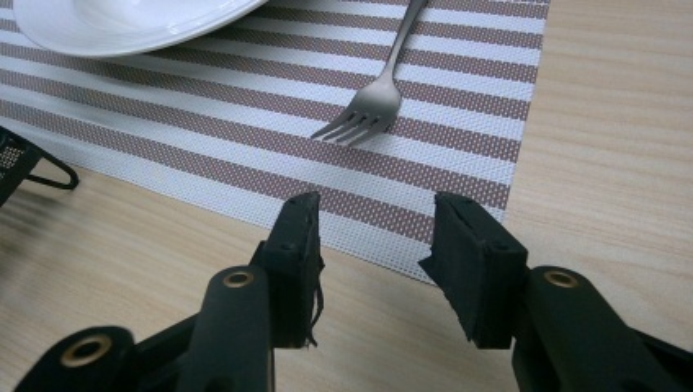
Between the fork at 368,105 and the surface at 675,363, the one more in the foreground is the surface at 675,363.
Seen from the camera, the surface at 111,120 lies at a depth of 20.2 cm.
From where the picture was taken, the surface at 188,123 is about 19.0 cm away.
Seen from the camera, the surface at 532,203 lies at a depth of 13.9 cm.
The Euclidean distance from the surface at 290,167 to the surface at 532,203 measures 10.4 cm.
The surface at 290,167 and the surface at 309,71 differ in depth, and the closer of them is the surface at 290,167.
